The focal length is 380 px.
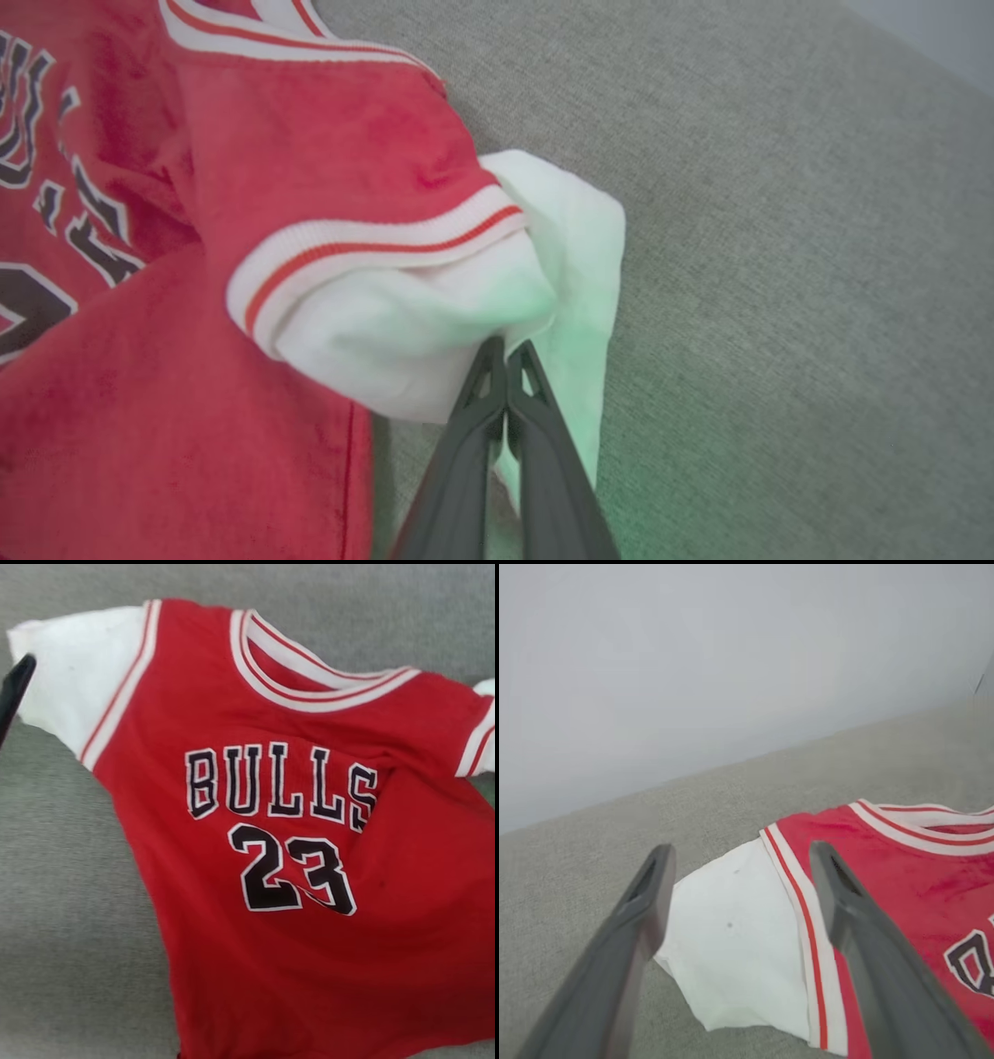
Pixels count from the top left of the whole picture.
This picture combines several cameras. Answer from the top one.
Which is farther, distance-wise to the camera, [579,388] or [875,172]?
[875,172]

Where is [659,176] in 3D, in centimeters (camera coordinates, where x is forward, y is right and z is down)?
(13.9, 5.9, -3.7)

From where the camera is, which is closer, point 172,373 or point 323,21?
point 172,373

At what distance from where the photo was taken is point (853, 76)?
0.510 ft

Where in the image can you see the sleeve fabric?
(434, 326)

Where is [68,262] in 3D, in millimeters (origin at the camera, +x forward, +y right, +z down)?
(132, -155, -6)

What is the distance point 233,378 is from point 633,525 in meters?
0.123

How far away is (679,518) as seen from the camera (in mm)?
116

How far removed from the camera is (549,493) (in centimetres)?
6.1

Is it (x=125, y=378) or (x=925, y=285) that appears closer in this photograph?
(x=125, y=378)

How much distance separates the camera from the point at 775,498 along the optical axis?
11.8 centimetres

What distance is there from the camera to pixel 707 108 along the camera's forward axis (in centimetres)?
14.6

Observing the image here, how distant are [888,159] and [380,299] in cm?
19.8

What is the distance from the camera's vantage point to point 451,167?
94mm

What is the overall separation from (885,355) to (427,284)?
0.517ft

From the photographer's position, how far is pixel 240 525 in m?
0.097

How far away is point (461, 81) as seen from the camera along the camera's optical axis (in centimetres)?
14.7

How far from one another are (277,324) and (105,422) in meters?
0.073
